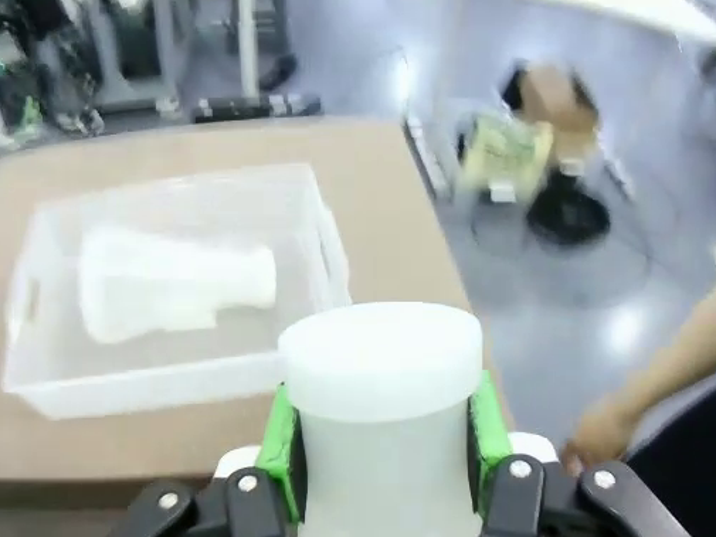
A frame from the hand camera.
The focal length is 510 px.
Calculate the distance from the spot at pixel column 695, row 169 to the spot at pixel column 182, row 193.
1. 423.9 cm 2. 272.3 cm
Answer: 2
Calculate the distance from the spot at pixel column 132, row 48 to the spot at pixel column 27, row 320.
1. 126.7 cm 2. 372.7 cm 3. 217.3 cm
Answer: 3
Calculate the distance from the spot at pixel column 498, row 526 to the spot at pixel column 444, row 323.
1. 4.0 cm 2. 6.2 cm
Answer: 2
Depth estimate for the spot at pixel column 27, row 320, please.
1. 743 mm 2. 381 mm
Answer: 2
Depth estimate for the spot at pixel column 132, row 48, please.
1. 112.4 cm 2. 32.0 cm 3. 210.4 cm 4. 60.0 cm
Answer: 3
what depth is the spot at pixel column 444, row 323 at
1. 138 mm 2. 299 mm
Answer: 1
